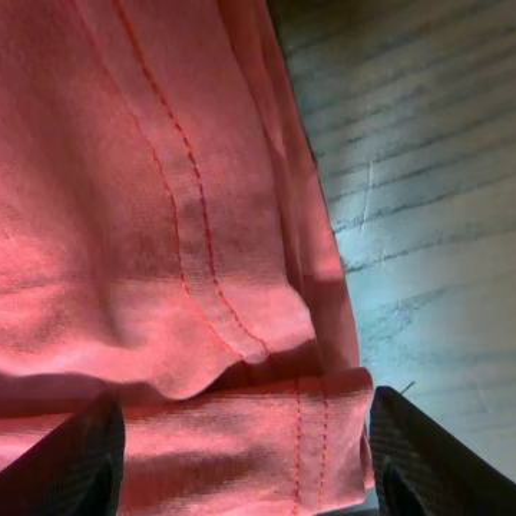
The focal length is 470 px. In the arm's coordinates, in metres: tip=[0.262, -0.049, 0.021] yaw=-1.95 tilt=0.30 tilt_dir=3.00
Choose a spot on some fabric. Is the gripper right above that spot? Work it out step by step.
Fabric: pixel (62, 238)
Where the gripper would land: (238, 359)
Error right in the picture ≈ -0.033 m
Error up in the picture ≈ 0.033 m
Picture right, in the arm's axes = (cos(yaw), sin(yaw)) = (cos(-1.95), sin(-1.95)) = (-0.370, -0.929)
Picture up, in the arm's axes = (-sin(yaw), cos(yaw)) = (0.929, -0.370)
Move = error right × picture right + error up × picture up = -0.033 × (-0.370, -0.929) + 0.033 × (0.929, -0.370) = (0.043, 0.018) m
New position = tip + move = (0.262, -0.049) + (0.043, 0.018) = (0.305, -0.031) m
Distance to move = √(0.043² + 0.018²) = 0.047 m
Lined up (within 0.02 m)? 0.047 ≥ 0.02, so no
